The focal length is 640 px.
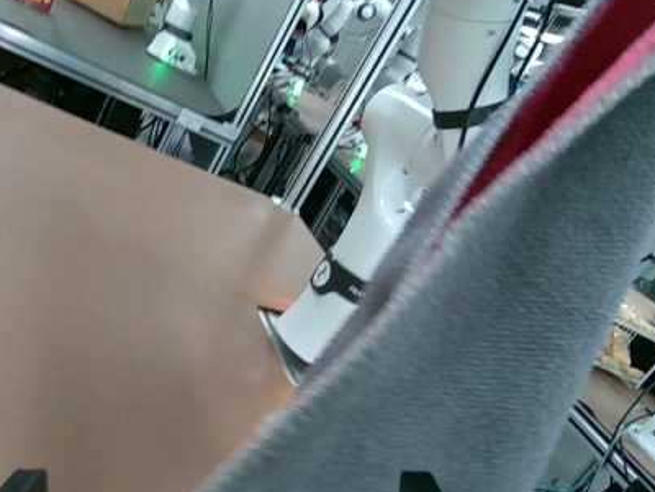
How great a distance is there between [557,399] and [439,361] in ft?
0.108

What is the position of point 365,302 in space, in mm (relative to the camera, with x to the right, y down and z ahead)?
(11, 16, 184)

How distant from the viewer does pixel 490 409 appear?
170mm

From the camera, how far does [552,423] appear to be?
0.173 metres

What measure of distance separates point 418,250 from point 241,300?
0.825 m

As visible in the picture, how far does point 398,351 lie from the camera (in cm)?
16.4

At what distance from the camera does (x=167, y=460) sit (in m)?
0.581

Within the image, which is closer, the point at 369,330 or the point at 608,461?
the point at 369,330

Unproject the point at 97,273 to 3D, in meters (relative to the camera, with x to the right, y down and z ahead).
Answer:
(-0.303, 0.036, 0.811)

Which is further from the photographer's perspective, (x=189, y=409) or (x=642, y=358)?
(x=642, y=358)

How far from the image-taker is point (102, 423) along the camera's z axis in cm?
57.4

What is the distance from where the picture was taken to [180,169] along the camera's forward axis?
4.655 feet

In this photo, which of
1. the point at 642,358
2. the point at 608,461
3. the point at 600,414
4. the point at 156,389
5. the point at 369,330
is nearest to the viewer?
the point at 369,330

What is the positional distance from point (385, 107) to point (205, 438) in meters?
0.475

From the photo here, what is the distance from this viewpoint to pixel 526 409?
0.170m

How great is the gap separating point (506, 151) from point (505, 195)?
0.015 meters

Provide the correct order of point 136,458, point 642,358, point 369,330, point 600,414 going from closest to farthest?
point 369,330 → point 136,458 → point 600,414 → point 642,358

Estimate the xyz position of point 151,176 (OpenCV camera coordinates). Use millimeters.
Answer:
(-359, -142, 1265)

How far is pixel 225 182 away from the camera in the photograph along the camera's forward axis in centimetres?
151.3

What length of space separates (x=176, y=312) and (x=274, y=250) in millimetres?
460

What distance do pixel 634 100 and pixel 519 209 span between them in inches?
1.39

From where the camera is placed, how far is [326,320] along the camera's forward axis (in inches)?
35.80

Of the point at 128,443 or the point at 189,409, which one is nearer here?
the point at 128,443
